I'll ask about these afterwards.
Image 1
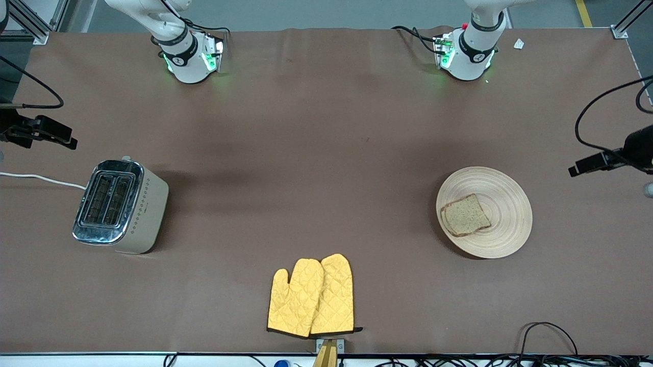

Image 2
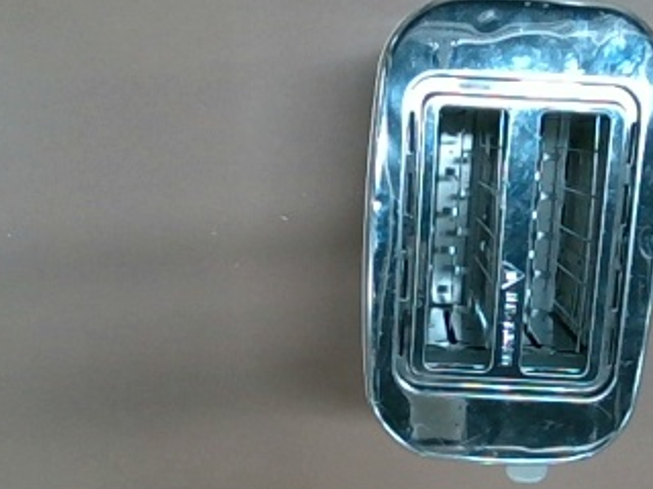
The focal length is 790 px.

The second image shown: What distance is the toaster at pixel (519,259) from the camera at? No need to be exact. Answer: 16 inches
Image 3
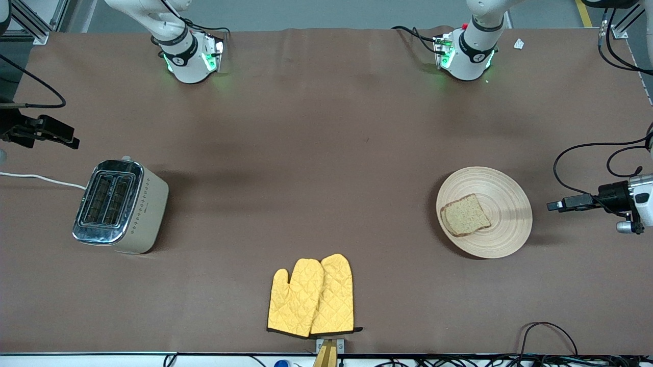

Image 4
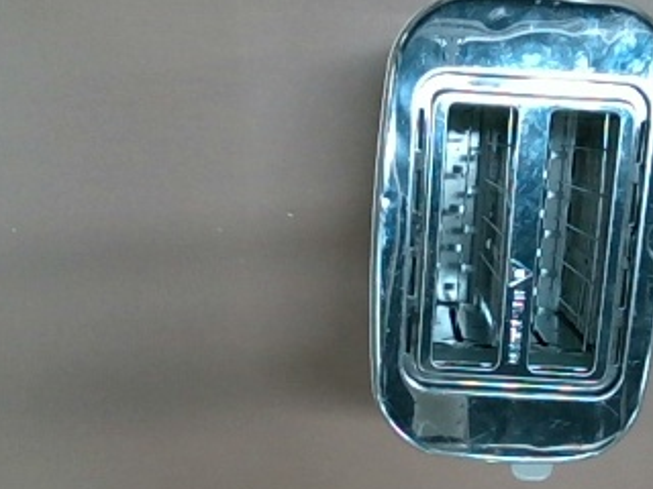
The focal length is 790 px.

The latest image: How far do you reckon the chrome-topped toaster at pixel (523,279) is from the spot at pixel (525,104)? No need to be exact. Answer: 4 inches
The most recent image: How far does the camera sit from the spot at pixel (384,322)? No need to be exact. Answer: 17 inches
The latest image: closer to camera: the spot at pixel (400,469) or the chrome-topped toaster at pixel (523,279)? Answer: The chrome-topped toaster at pixel (523,279)
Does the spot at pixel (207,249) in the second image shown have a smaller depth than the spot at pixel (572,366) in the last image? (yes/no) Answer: No
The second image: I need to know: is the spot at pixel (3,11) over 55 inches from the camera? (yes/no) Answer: No
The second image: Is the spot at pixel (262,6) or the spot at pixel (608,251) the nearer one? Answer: The spot at pixel (608,251)
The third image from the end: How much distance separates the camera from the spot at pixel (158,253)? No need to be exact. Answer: 24 inches
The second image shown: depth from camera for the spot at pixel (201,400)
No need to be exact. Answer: 25 inches
